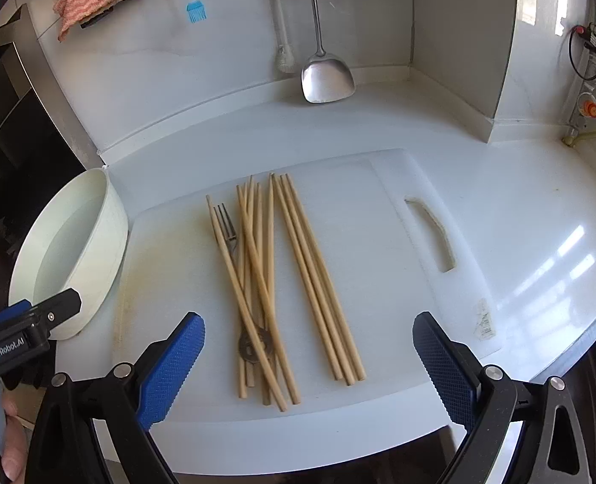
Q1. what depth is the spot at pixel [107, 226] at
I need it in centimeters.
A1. 25.6 centimeters

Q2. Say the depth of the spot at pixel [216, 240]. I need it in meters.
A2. 0.269 meters

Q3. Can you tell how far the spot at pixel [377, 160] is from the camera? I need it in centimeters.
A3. 30.6 centimeters

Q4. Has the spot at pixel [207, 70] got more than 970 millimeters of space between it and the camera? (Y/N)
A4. N

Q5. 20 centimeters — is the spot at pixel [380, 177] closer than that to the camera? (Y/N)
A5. N

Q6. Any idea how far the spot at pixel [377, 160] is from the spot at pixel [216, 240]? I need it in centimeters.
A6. 21.3 centimeters

